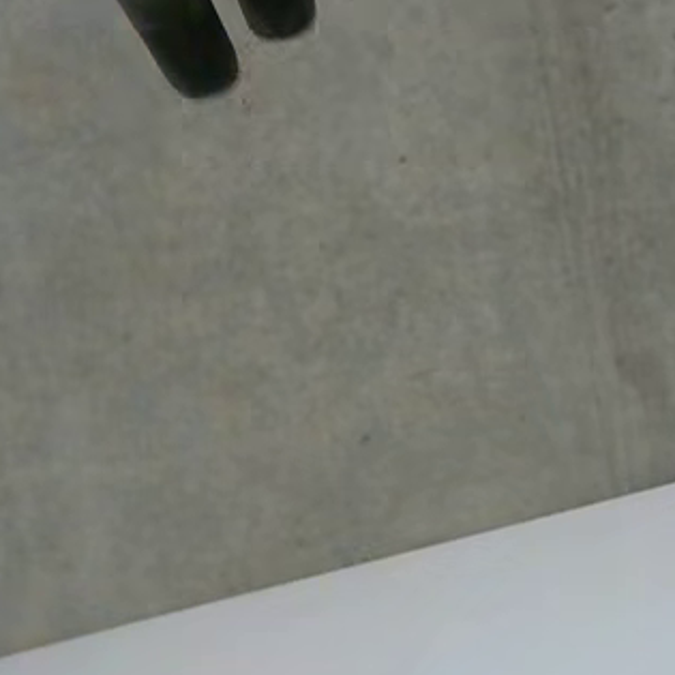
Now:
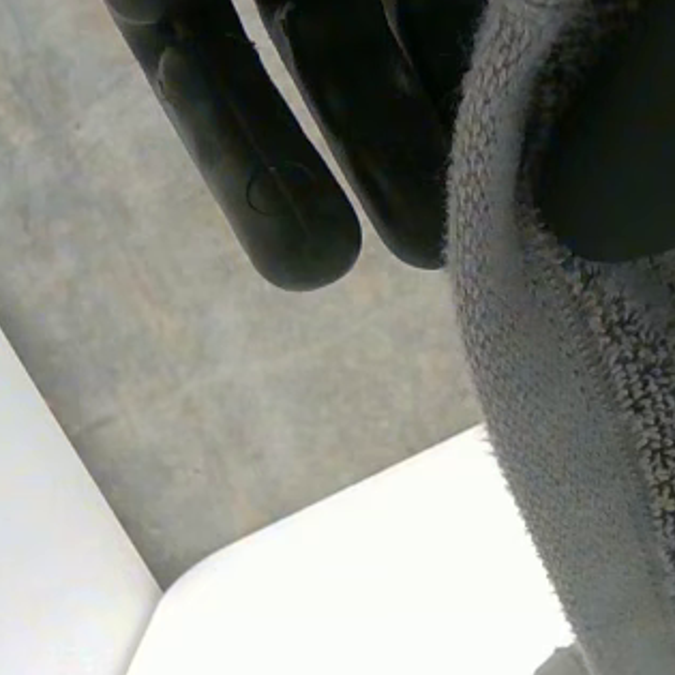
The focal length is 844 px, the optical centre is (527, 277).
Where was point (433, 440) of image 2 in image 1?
[257, 584]
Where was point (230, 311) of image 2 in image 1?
[78, 409]
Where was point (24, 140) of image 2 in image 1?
out of view
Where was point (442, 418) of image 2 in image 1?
[271, 564]
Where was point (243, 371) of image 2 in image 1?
[74, 473]
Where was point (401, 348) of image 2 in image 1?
[246, 483]
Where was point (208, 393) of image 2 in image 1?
[31, 488]
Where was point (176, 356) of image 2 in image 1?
[8, 443]
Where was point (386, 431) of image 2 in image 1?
[209, 566]
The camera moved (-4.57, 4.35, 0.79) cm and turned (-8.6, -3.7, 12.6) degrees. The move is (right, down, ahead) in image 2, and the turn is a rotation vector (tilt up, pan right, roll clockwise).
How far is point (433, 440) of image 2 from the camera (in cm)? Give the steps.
Match in image 1: (257, 584)
Lens distortion: small
Without the rotation = (257, 584) rotated by (8.6, 3.7, -12.6) degrees = (381, 486)
Disparity in x = 381 − 433 = -52 px
Pixels from centre = 381 − 527 = -146 px
Depth = (focal length × move right − pixels from centre × move ahead) / disparity = (844 × (-4.57) − (-146) × 0.79) / (-52) = (-3857.08 − (-115.34)) / (-52) = -3741.74 / (-52) = 72.0 cm
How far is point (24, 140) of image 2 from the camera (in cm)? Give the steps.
Match in image 1: out of view, so can't triangulate
Estimated depth ≈ 61.1 cm
